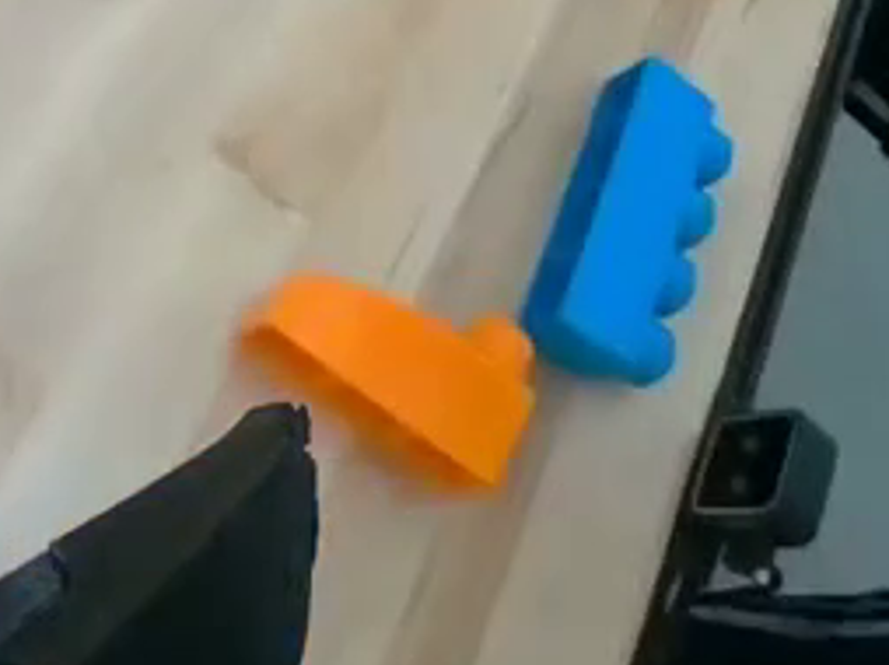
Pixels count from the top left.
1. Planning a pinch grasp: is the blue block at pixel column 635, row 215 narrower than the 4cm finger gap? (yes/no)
No.
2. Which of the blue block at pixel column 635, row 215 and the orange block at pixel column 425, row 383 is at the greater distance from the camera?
blue block
